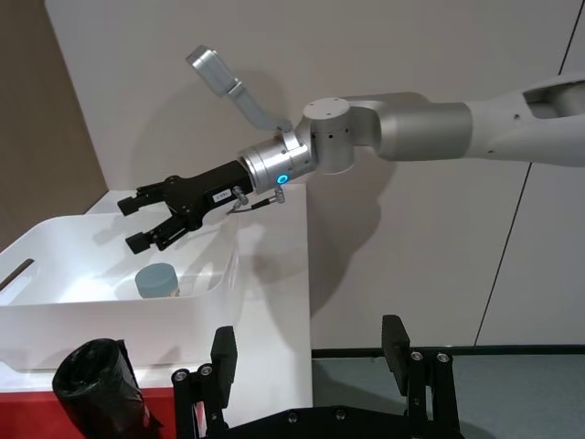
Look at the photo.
1. Which of the two, the spot at column 298, row 168 or the spot at column 83, row 232, is further from the camera?
spot at column 83, row 232
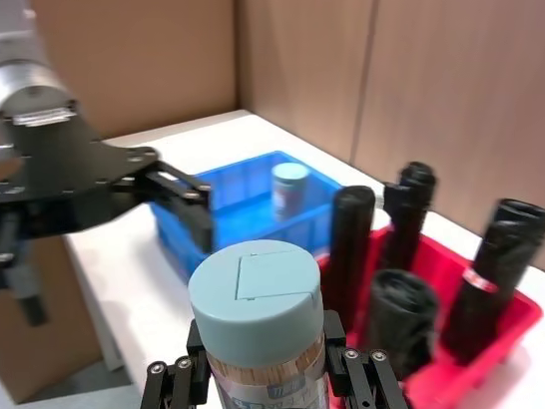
2. Which of the two, the spot at column 1, row 399 or the spot at column 46, row 265, is further from the camera?
spot at column 1, row 399
